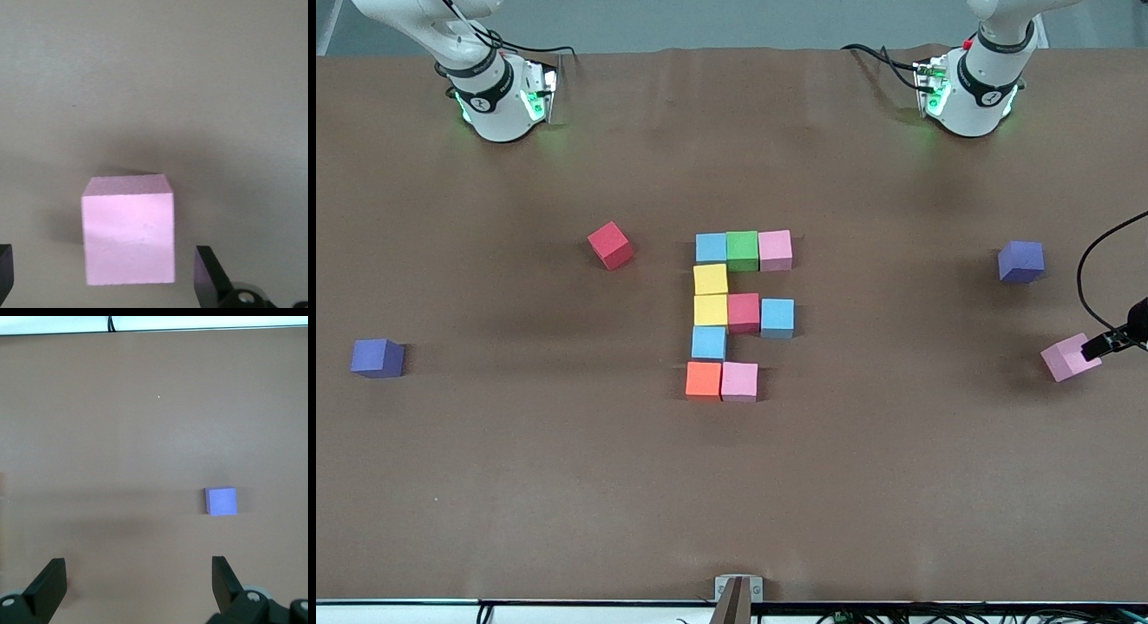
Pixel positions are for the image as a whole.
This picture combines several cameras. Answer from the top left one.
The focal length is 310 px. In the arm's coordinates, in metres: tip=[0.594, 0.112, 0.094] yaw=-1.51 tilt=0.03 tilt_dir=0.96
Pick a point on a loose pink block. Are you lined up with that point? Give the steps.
Loose pink block: pixel (128, 230)
Where the gripper would land: (108, 236)
Offset right in the picture ≈ 0.013 m
Offset up in the picture ≈ 0.003 m
Picture right, in the arm's axes = (cos(yaw), sin(yaw)) = (cos(-1.51), sin(-1.51)) = (0.061, -0.998)
Picture up, in the arm's axes = (-sin(yaw), cos(yaw)) = (0.998, 0.061)
Move = offset right · picture right + offset up · picture up = 0.013 · (0.061, -0.998) + 0.003 · (0.998, 0.061) = (0.004, -0.013) m
New position = tip + move = (0.594, 0.112) + (0.004, -0.013) = (0.598, 0.099) m
Length of the move = √(0.004² + (-0.013)²) = 0.014 m
Lined up (within 0.02 m)? 0.014 < 0.02, so yes
